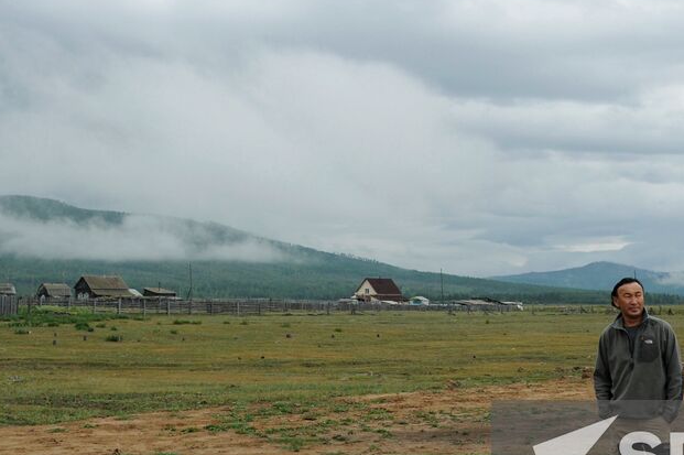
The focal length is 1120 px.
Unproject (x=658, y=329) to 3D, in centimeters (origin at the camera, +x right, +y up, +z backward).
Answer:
(262, -85, -925)

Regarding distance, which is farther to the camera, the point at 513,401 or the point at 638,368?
the point at 513,401

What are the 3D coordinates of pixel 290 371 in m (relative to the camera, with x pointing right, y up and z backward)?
(-1.48, -4.24, -34.29)

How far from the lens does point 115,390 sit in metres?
27.4

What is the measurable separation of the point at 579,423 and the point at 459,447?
2.88 m

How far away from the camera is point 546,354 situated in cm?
4195

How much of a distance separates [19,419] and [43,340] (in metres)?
31.5

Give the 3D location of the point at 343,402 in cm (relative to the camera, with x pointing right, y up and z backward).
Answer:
(6, -344, -2281)

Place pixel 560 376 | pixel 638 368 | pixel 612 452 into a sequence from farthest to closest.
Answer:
pixel 560 376 → pixel 612 452 → pixel 638 368

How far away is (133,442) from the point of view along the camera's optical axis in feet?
58.3

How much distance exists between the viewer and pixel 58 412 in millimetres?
22302

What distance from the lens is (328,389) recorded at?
26.4m

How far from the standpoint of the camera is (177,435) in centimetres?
1837

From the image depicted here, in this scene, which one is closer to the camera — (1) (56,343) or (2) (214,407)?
(2) (214,407)

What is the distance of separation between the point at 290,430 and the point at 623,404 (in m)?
9.97

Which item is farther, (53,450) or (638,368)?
(53,450)

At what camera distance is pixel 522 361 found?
1472 inches

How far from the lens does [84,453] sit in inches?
652

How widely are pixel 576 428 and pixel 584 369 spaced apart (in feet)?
49.5

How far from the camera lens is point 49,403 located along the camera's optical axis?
948 inches

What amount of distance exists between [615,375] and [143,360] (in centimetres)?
3159

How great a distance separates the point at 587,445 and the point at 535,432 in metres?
2.18

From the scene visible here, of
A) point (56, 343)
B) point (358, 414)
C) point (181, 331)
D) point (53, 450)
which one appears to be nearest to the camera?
point (53, 450)
